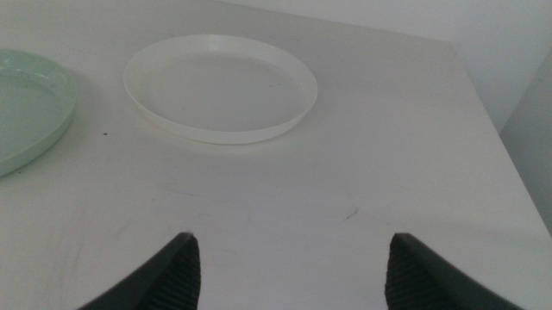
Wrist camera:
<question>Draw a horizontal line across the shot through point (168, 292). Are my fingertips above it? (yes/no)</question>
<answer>yes</answer>
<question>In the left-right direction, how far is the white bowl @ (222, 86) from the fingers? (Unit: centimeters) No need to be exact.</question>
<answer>6 cm to the left</answer>
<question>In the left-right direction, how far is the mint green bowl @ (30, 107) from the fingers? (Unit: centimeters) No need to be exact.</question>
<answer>22 cm to the left</answer>
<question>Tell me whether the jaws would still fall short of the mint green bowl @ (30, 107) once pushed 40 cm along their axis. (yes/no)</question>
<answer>no</answer>
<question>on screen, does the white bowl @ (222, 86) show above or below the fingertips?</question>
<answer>above</answer>
